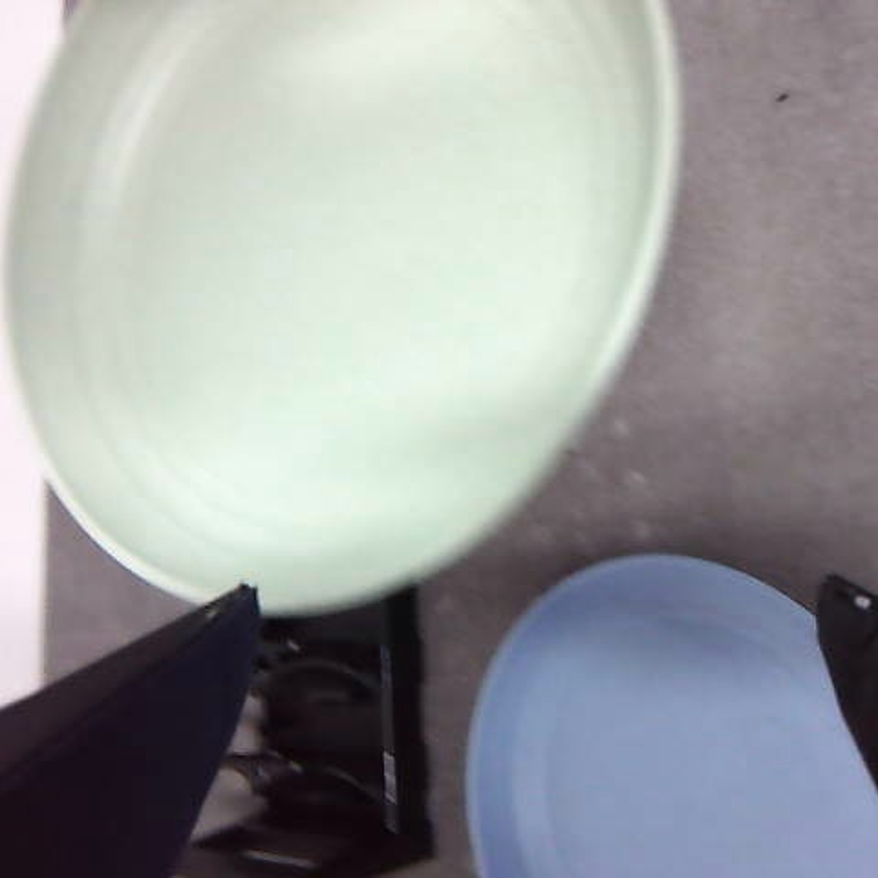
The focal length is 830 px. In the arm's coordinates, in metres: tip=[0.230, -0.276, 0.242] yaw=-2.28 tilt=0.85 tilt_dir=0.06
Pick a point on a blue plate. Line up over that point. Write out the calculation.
Blue plate: pixel (672, 734)
Spot straight below the gripper: (547, 639)
Error right in the image ≈ 0.033 m
Error up in the image ≈ -0.010 m
Image right, in the arm's axes = (cos(yaw), sin(yaw)) = (cos(-2.28), sin(-2.28)) = (-0.651, -0.759)
Image up, in the arm's axes = (-sin(yaw), cos(yaw)) = (0.759, -0.651)
Move = error right × image right + error up × image up = 0.033 × (-0.651, -0.759) + (-0.010) × (0.759, -0.651) = (-0.029, -0.019) m
Goal = tip + move = (0.230, -0.276) + (-0.029, -0.019) = (0.201, -0.295) m
Distance to move = √((-0.029)² + (-0.019)²) = 0.035 m
Lined up already (within 0.02 m)? 0.035 ≥ 0.02, so no
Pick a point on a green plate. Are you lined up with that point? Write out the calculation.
Green plate: pixel (344, 275)
Spot straight below the gripper: (547, 639)
Error right in the image ≈ -0.106 m
Error up in the image ≈ 0.101 m
Image right, in the arm's axes = (cos(yaw), sin(yaw)) = (cos(-2.28), sin(-2.28)) = (-0.651, -0.759)
Image up, in the arm's axes = (-sin(yaw), cos(yaw)) = (0.759, -0.651)
Move = error right × image right + error up × image up = -0.106 × (-0.651, -0.759) + 0.101 × (0.759, -0.651) = (0.146, 0.015) m
Goal = tip + move = (0.230, -0.276) + (0.146, 0.015) = (0.376, -0.261) m
Distance to move = √(0.146² + 0.015²) = 0.147 m
Lined up (within 0.02 m)? 0.147 ≥ 0.02, so no
